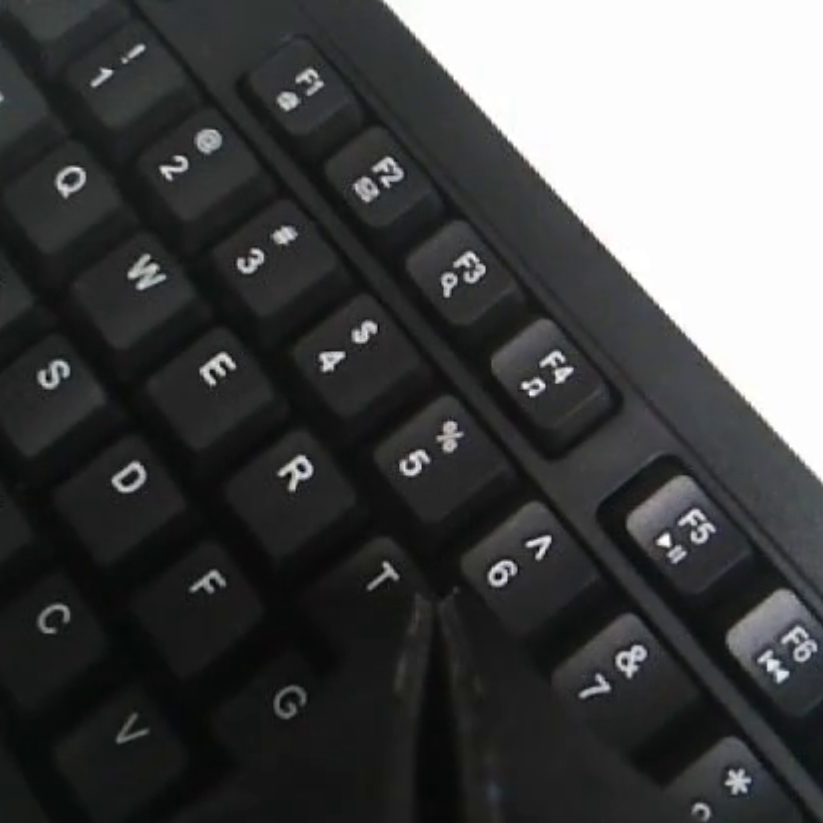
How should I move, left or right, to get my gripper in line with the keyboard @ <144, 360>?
left
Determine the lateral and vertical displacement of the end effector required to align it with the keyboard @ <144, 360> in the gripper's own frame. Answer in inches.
1.6 to the left and 1.3 up
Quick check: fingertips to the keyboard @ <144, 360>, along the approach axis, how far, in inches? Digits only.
1.5
